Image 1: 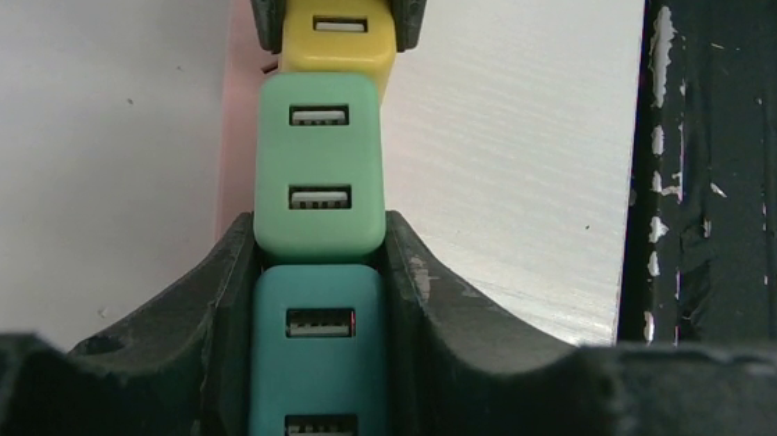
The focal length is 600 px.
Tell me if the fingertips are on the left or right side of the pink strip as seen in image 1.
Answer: right
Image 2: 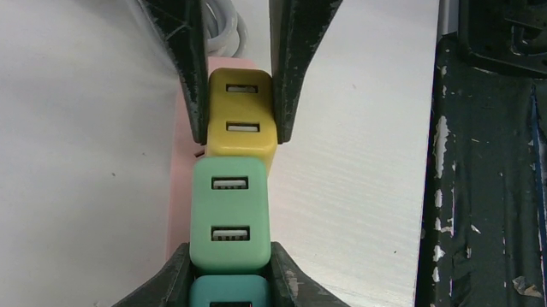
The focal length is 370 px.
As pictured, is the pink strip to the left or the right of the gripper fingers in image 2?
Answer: left
